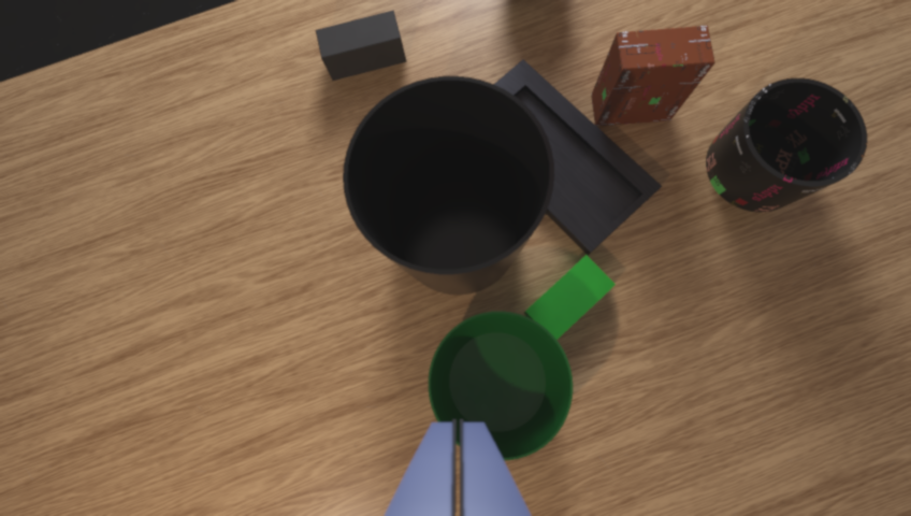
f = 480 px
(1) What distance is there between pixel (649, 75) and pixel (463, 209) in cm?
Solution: 18.3 centimeters
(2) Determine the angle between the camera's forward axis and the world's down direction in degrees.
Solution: 13°
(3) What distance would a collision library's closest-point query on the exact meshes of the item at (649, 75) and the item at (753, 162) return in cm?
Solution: 3.9 centimeters
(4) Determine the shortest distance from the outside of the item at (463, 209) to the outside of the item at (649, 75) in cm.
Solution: 10.4 centimeters
